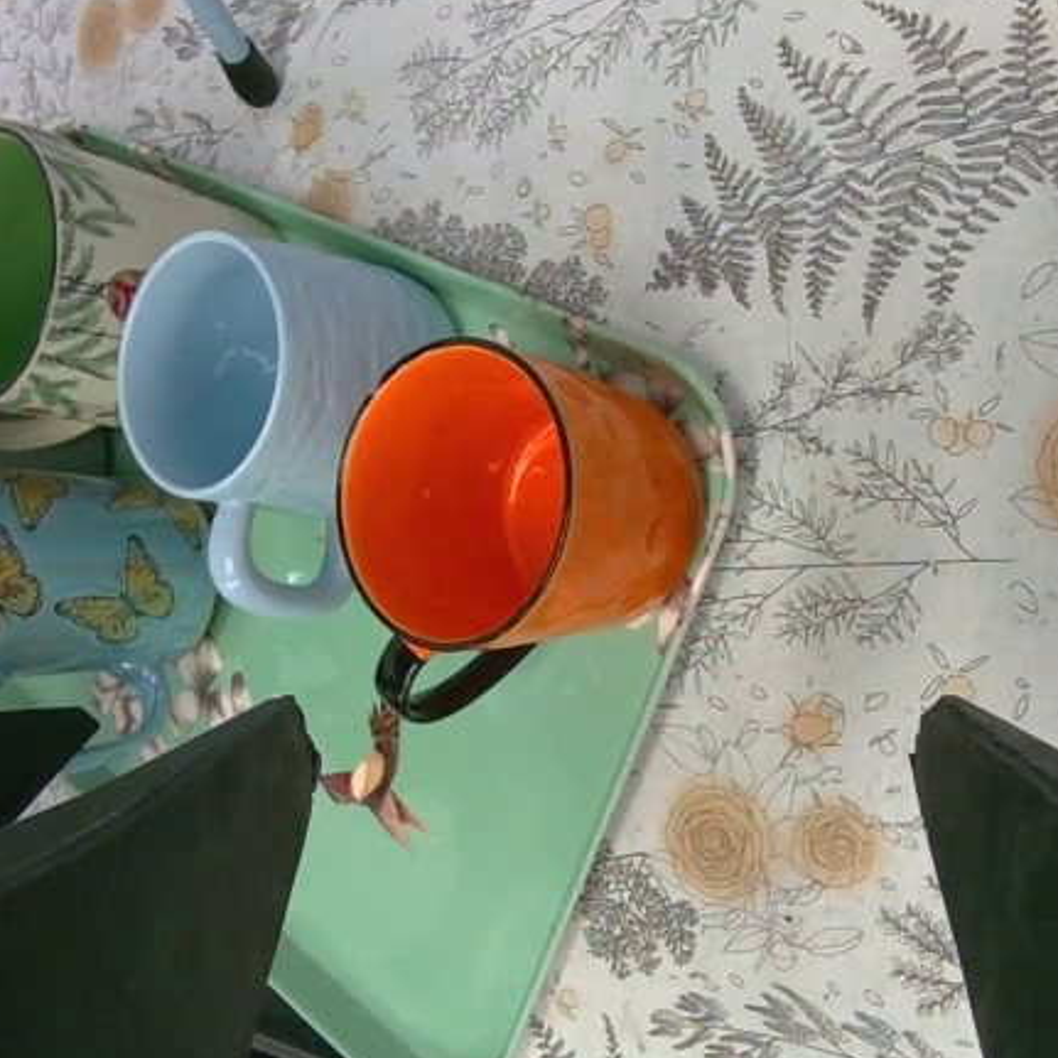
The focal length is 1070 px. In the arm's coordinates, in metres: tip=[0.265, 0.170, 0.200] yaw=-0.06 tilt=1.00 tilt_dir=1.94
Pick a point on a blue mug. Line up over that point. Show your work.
Blue mug: pixel (38, 570)
Where the gripper would land: (977, 649)
Offset right in the image ≈ -0.324 m
Offset up in the image ≈ 0.027 m
Image right, in the arm's axes = (cos(yaw), sin(yaw)) = (cos(-0.06), sin(-0.06)) = (0.998, -0.060)
Image up, in the arm's axes = (-sin(yaw), cos(yaw)) = (0.060, 0.998)
Move = offset right * image right + offset up * image up = -0.324 * (0.998, -0.060) + 0.027 * (0.060, 0.998) = (-0.322, 0.046) m
Target = tip + move = (0.265, 0.170) + (-0.322, 0.046) = (-0.057, 0.216) m
Length of the move = sqrt((-0.322)^2 + 0.046^2) = 0.325 m
Lined up already (within 0.02 m)? 0.325 >= 0.02, so no
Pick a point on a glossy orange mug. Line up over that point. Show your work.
Glossy orange mug: pixel (516, 472)
Where the gripper would land: (977, 649)
Offset right in the image ≈ -0.154 m
Offset up in the image ≈ 0.060 m
Image right, in the arm's axes = (cos(yaw), sin(yaw)) = (cos(-0.06), sin(-0.06)) = (0.998, -0.060)
Image up, in the arm's axes = (-sin(yaw), cos(yaw)) = (0.060, 0.998)
Move = offset right * image right + offset up * image up = -0.154 * (0.998, -0.060) + 0.060 * (0.060, 0.998) = (-0.150, 0.069) m
Target = tip + move = (0.265, 0.170) + (-0.150, 0.069) = (0.115, 0.239) m
Length of the move = sqrt((-0.150)^2 + 0.069^2) = 0.165 m
Lined up already (within 0.02 m)? 0.165 >= 0.02, so no
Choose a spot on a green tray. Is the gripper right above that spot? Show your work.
Green tray: pixel (420, 934)
Where the gripper would land: (977, 649)
Offset right in the image ≈ -0.218 m
Offset up in the image ≈ -0.120 m
Image right, in the arm's axes = (cos(yaw), sin(yaw)) = (cos(-0.06), sin(-0.06)) = (0.998, -0.060)
Image up, in the arm's axes = (-sin(yaw), cos(yaw)) = (0.060, 0.998)
Move = offset right * image right + offset up * image up = -0.218 * (0.998, -0.060) + (-0.120) * (0.060, 0.998) = (-0.225, -0.107) m
Target = tip + move = (0.265, 0.170) + (-0.225, -0.107) = (0.040, 0.063) m
Length of the move = sqrt((-0.225)^2 + (-0.107)^2) = 0.249 m
Lined up (within 0.02 m)? 0.249 >= 0.02, so no
